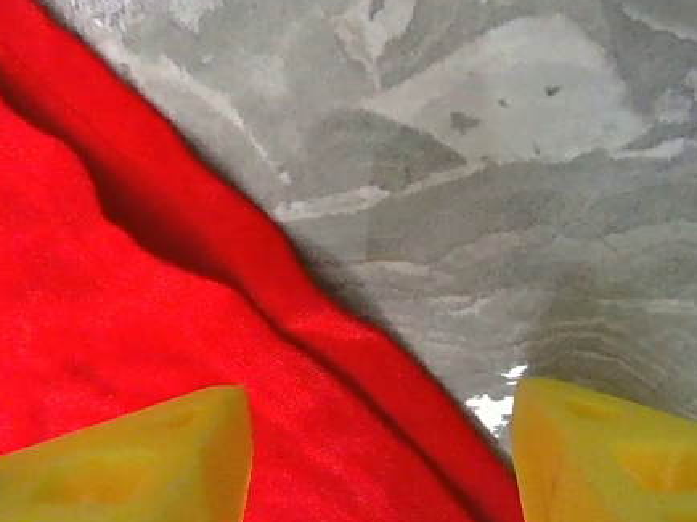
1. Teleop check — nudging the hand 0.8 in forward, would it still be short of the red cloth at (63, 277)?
yes
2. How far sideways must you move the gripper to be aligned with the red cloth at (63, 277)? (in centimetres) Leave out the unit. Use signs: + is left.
6.8
